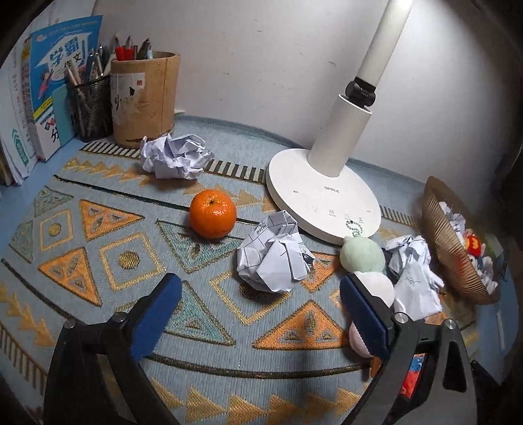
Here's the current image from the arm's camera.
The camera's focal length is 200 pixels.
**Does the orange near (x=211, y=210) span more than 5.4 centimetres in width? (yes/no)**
No

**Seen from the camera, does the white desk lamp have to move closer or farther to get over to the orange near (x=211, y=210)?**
closer

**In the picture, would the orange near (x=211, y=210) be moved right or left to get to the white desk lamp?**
right

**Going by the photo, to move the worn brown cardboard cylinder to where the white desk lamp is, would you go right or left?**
right

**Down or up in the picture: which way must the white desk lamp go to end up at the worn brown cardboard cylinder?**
up

